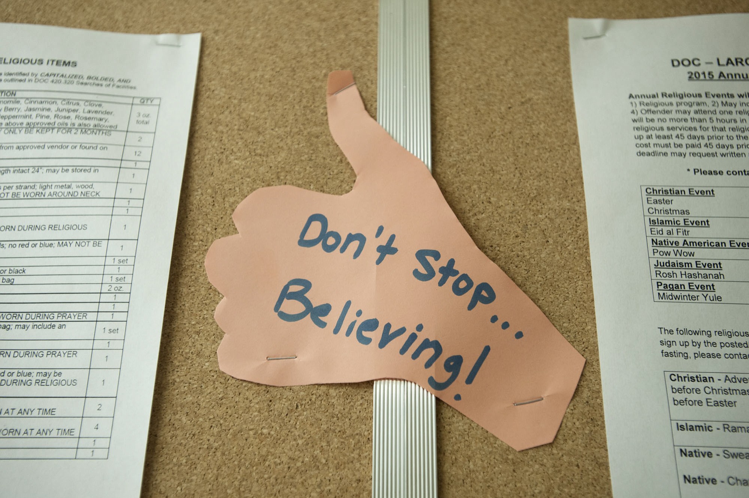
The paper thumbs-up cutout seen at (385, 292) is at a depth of 23.6 centimetres.
